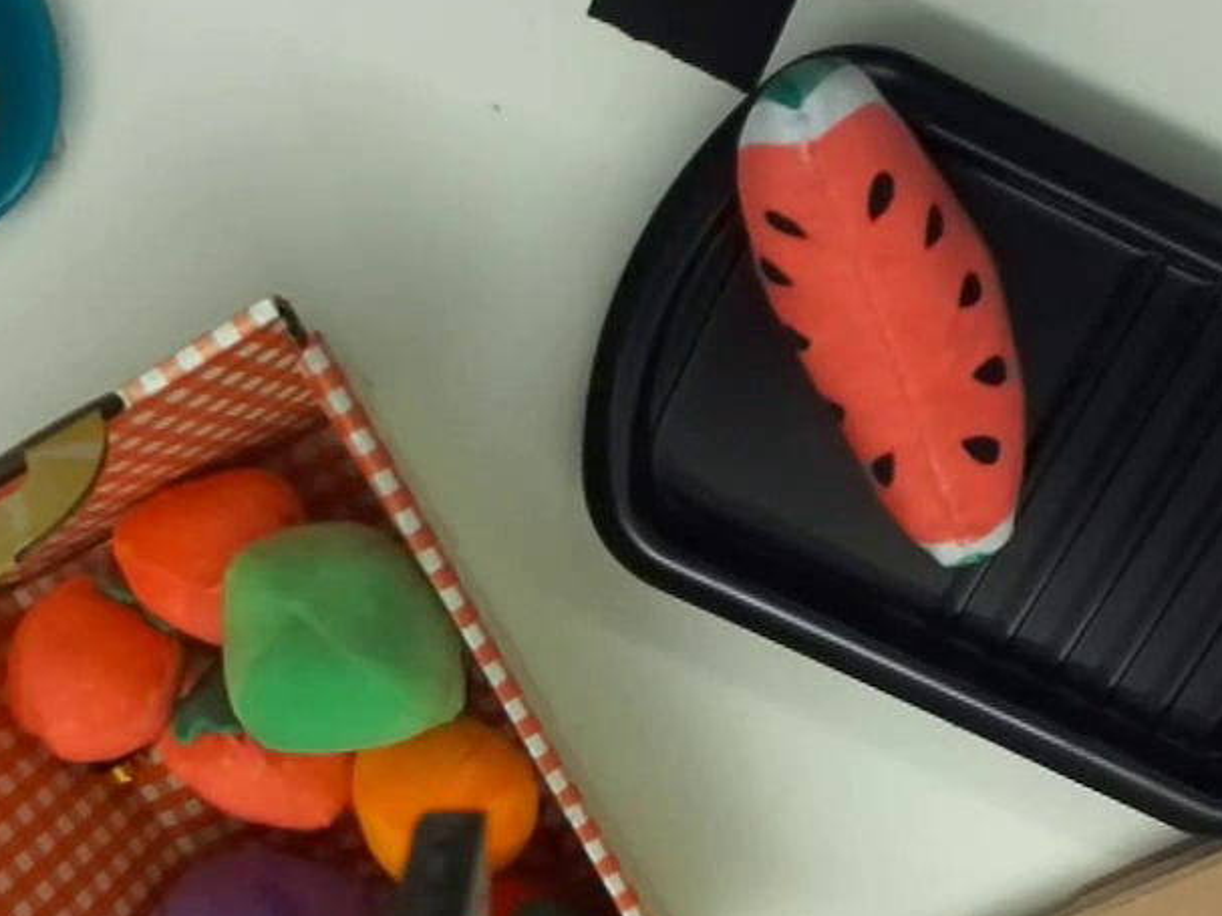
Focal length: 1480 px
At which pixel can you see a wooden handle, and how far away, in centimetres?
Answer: I can't tell, because I don't see any wooden handle.
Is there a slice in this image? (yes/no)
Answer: Yes
